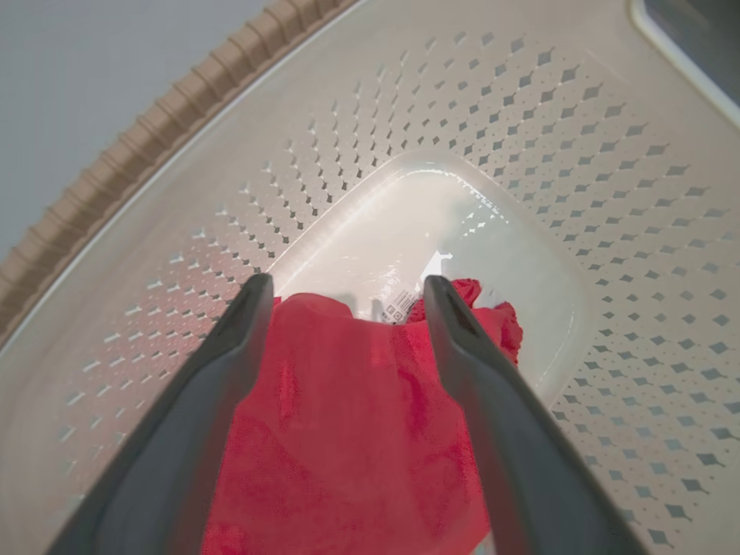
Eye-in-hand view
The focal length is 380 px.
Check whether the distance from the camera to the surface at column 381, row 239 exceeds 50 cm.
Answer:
No
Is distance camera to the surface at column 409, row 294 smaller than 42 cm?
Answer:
Yes
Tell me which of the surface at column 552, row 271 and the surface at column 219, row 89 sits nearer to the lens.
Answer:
surface at column 219, row 89
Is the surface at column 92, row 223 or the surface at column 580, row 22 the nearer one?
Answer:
surface at column 92, row 223
